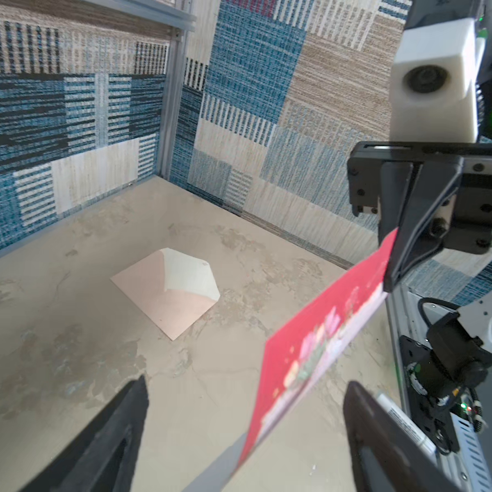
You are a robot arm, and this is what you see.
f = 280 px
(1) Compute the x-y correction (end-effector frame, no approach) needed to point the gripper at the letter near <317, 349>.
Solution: 0.027 metres right and 0.011 metres up, roughly.
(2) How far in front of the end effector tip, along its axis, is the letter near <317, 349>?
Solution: That'd be 0.009 metres.
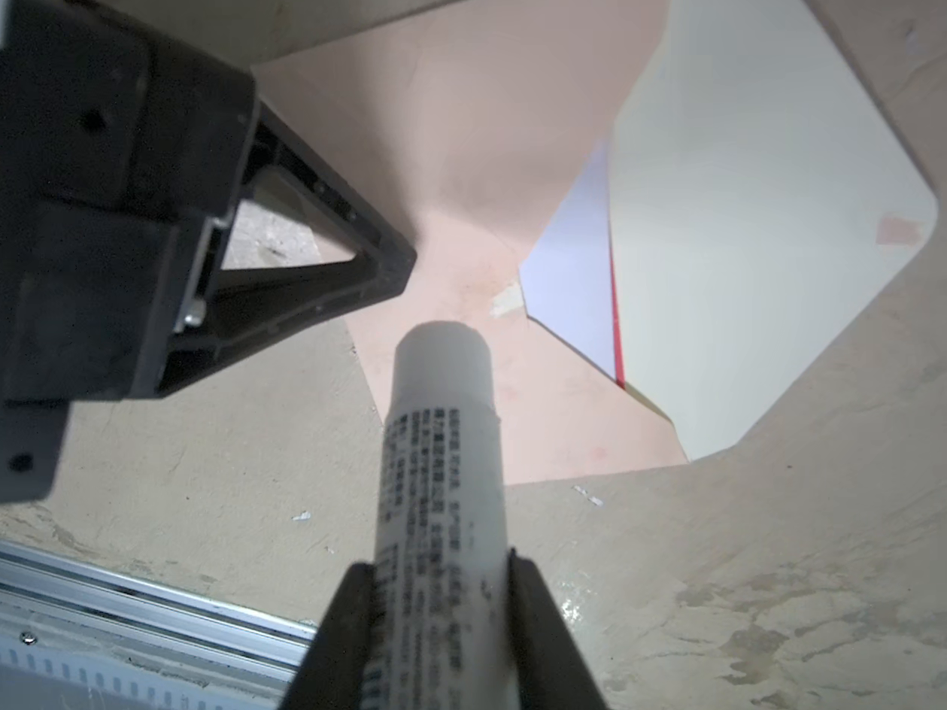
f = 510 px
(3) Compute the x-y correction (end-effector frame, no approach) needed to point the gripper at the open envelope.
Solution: 0.016 metres right and 0.067 metres up, roughly.
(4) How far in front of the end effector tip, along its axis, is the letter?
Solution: That'd be 0.085 metres.
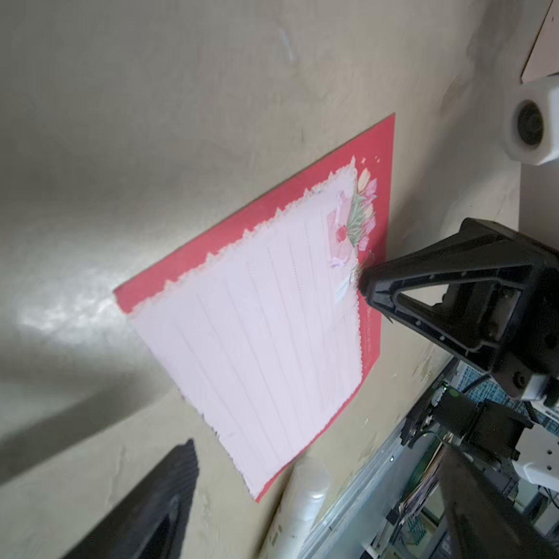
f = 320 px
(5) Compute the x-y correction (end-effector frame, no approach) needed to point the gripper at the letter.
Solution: 0.016 metres left and 0.012 metres up, roughly.
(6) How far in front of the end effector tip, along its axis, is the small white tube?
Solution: That'd be 0.063 metres.
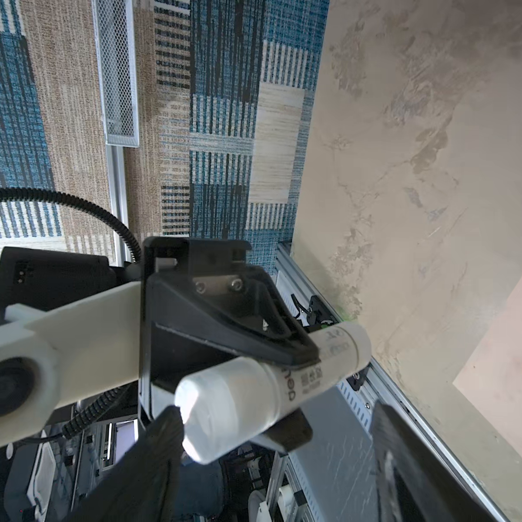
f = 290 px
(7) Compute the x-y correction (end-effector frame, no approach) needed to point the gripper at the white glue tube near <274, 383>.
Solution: 0.001 metres left and 0.003 metres up, roughly.
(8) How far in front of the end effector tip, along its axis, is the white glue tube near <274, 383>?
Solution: That'd be 0.012 metres.
